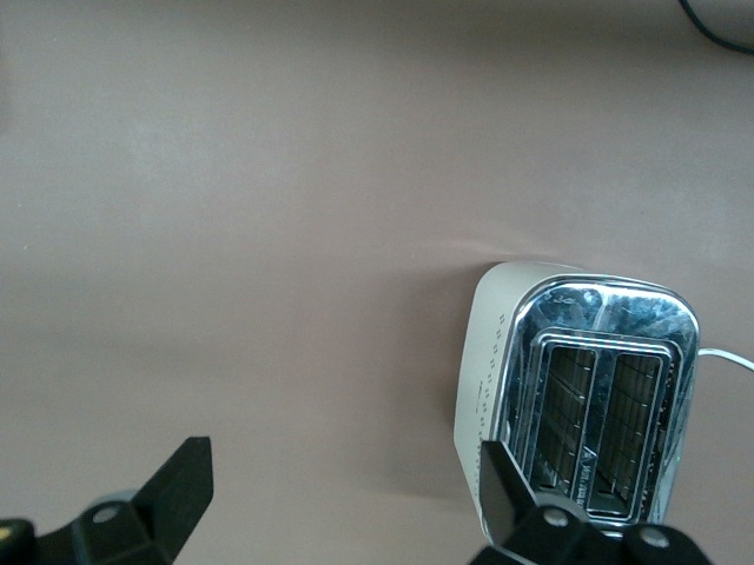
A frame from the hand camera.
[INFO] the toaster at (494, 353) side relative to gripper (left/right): right
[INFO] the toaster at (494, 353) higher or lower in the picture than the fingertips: higher
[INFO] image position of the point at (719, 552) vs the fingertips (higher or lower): lower
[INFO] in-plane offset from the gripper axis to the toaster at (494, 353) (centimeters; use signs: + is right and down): 11.0, 2.5
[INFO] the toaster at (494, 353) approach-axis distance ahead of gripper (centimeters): 22.3
